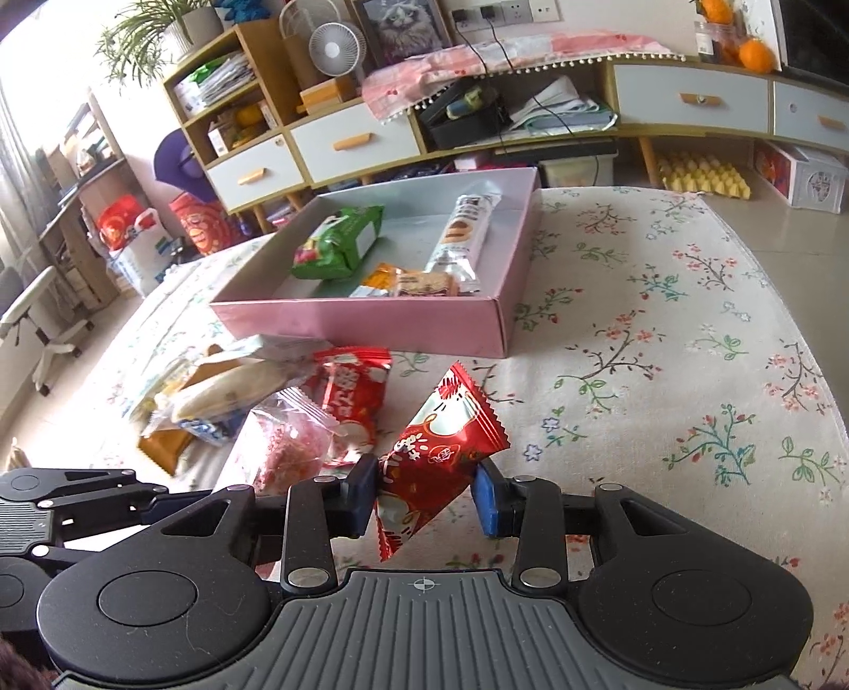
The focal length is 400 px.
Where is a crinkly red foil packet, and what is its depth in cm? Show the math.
Position in the image: (443, 449)
Opposite edges: (398, 438), (455, 498)
Size in pixels = √((455 − 398)² + (498 − 438)²) = 83 px
Actual size ≈ 2.7 cm
Distance = focal length × actual size ÷ size in pixels = 400 × 2.7 ÷ 83 = 13.0 cm
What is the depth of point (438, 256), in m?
0.277
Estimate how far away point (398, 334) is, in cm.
24.6
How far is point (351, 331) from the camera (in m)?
0.260
